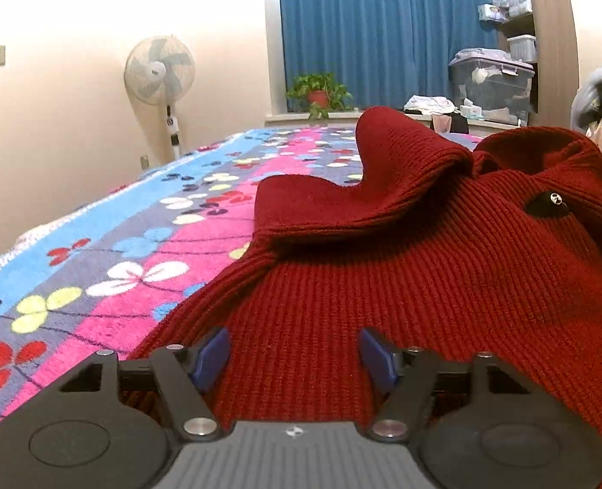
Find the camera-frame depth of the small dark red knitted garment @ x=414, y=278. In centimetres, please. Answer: 17.9 cm
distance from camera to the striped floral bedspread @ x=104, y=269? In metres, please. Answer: 0.251 m
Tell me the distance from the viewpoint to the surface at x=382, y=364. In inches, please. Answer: 4.1 in
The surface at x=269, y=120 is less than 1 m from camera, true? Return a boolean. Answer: False
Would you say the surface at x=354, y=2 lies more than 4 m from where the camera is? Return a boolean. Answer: False
